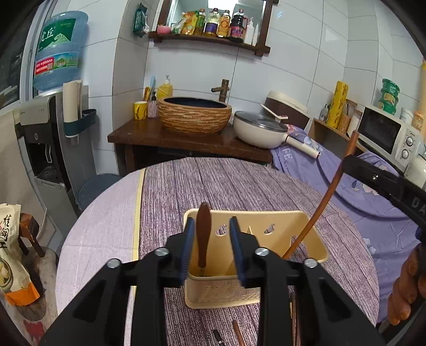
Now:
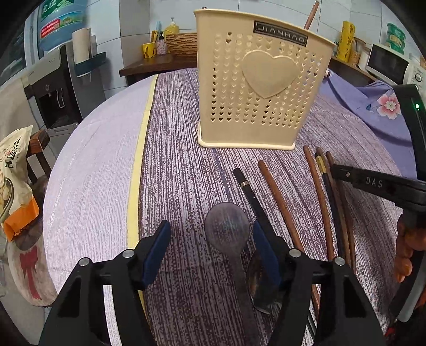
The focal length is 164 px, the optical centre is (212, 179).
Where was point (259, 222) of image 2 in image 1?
out of view
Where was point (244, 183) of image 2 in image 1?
[220, 341]
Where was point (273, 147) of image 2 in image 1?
[247, 302]
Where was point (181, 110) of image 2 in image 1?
hidden
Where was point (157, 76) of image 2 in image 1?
[143, 176]
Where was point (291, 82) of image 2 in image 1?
hidden
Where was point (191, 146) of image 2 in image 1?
[180, 307]
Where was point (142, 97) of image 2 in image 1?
[128, 220]
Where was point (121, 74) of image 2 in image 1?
[109, 141]
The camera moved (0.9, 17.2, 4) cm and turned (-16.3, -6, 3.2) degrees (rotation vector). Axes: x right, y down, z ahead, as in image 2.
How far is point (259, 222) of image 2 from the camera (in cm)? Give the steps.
Match in image 1: out of view, so can't triangulate
Depth by eye ≈ 10.3 cm
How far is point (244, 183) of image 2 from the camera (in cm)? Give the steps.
Match in image 1: (220, 341)
Lens distortion: too large to triangulate
Depth by eye ≈ 15.6 cm
